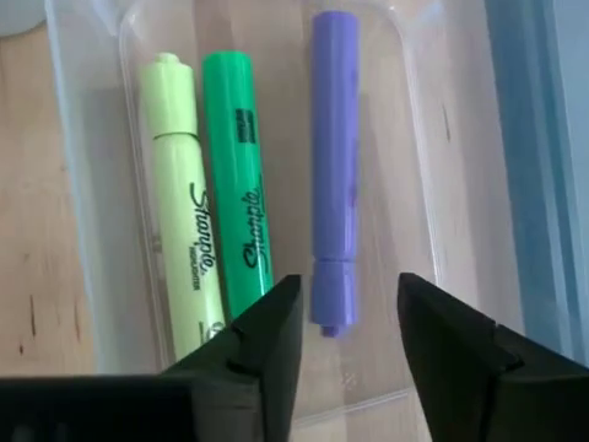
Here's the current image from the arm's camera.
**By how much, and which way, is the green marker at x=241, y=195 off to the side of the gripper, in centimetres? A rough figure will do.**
Left by 4 centimeters

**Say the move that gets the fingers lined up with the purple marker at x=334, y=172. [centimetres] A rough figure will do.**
Left by 1 centimeter / up by 3 centimeters

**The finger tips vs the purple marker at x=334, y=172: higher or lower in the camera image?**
Lower

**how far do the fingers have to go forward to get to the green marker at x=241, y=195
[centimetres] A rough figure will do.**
Roughly 3 centimeters

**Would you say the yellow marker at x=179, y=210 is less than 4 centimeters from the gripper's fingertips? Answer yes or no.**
No

